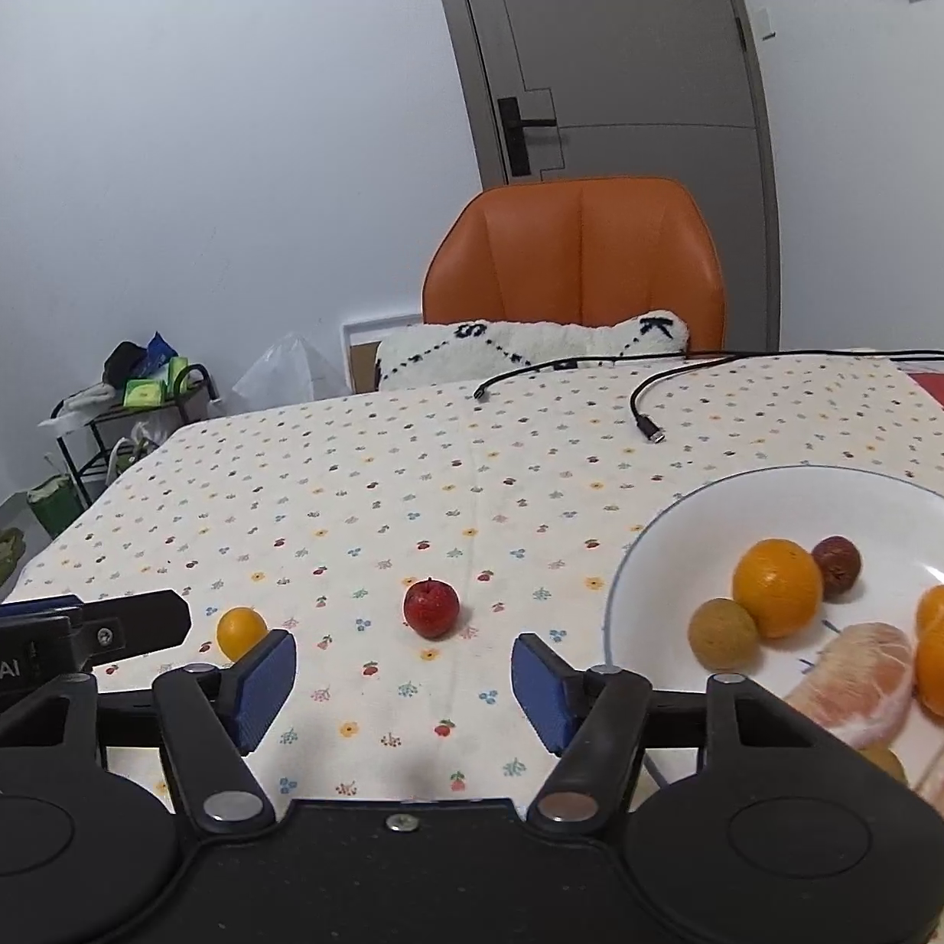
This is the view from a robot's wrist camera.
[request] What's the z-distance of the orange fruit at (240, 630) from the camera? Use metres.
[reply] Around 0.249 m
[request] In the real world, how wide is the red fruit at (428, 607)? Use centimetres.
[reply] Around 2.5 cm
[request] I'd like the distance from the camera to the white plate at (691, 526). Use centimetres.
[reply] Around 21.9 cm
